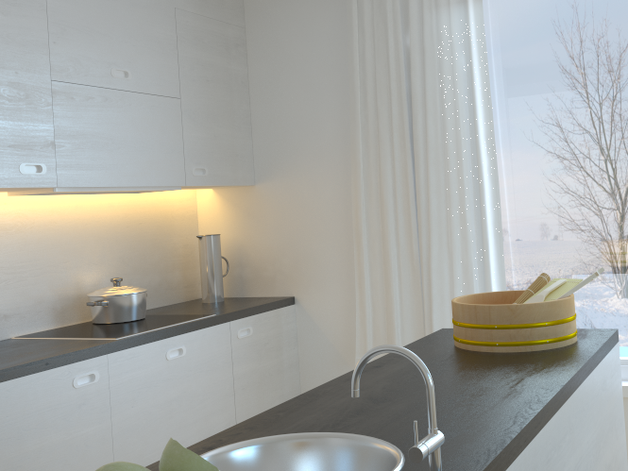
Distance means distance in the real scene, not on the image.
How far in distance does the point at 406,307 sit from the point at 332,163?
0.83 meters

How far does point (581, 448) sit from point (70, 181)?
7.19 ft

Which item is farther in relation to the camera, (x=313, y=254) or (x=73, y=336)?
(x=313, y=254)

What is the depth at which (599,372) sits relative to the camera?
2336 mm

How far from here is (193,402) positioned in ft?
12.0

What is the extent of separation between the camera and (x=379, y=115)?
13.3 ft

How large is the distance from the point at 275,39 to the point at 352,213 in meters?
1.04

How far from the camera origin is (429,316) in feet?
12.9

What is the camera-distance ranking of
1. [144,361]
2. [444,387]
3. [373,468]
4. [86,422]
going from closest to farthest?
[373,468] < [444,387] < [86,422] < [144,361]

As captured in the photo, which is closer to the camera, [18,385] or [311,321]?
[18,385]

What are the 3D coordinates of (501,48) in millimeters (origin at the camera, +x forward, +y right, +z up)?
(3909, 897, 892)

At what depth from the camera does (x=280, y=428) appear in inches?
69.5

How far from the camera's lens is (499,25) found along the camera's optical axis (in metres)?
3.91

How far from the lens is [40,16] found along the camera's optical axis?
3.23 metres

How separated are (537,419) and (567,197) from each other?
89.7 inches

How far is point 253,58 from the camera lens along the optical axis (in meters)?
4.47

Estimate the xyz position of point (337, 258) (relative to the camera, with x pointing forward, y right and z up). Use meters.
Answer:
(4.30, 0.12, -0.12)

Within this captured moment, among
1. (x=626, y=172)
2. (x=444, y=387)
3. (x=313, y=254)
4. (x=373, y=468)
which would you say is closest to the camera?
(x=373, y=468)

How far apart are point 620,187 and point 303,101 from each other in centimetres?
165

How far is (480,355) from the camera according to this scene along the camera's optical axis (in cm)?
239

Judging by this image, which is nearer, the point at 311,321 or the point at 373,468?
the point at 373,468

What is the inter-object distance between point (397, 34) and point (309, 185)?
905 millimetres

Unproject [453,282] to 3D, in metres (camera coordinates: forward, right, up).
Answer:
(3.88, 0.65, -0.22)
